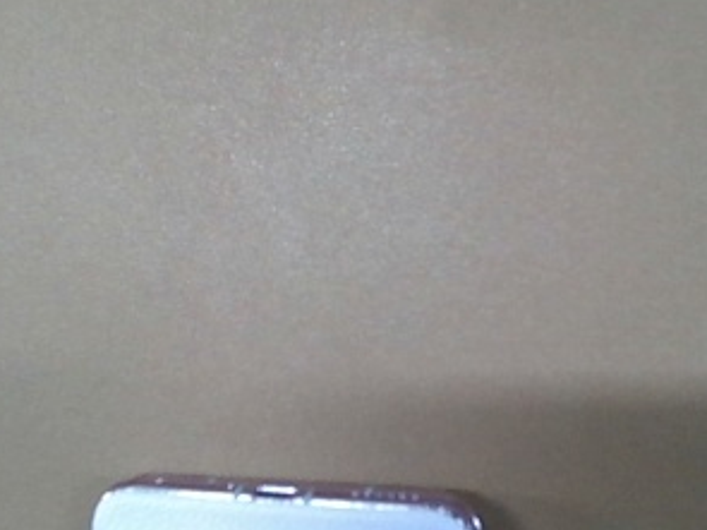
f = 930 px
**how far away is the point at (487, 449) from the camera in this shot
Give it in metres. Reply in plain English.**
Roughly 0.182 meters.

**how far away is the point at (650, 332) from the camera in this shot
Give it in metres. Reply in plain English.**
Roughly 0.176 meters.

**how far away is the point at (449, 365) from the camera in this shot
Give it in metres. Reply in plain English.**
Roughly 0.184 meters.

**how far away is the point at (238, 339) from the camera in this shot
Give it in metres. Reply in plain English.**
Roughly 0.193 meters.

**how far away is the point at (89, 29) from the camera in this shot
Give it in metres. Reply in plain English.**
Roughly 0.201 meters.

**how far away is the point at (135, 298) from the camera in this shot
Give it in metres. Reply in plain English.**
Roughly 0.198 meters.

